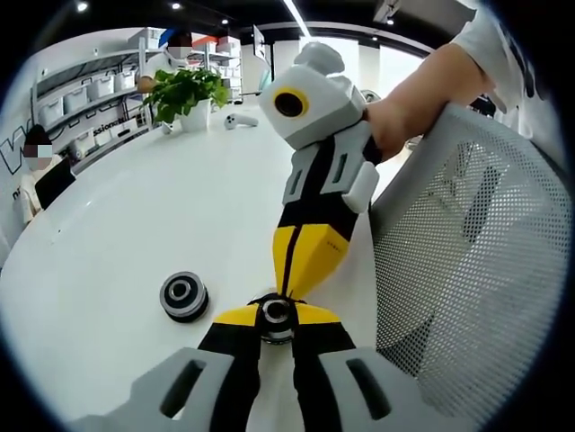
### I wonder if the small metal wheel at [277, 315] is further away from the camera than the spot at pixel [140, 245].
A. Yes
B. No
B

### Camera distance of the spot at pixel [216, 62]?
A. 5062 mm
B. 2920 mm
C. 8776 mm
B

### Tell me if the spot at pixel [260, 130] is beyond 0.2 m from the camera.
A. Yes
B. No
A

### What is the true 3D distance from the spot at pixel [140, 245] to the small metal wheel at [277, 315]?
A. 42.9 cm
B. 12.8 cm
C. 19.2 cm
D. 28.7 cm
C

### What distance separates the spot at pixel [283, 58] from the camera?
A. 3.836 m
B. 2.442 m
A

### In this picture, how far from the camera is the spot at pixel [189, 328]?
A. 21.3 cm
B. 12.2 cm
B

